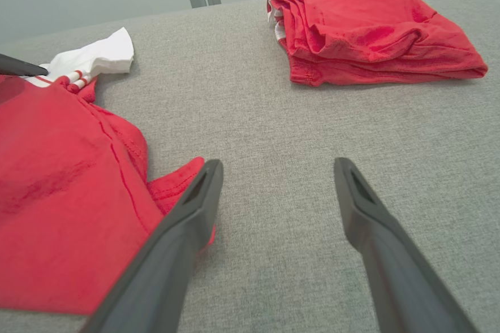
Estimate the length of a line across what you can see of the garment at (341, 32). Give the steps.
True span ≈ 17.0 cm
Edge pixels: (275, 32), (464, 34)
Span in pixels = sqrt((464 - 275)^2 + (34 - 32)^2) = 189 px
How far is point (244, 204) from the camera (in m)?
0.18
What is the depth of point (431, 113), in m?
0.22
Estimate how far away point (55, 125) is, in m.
0.19
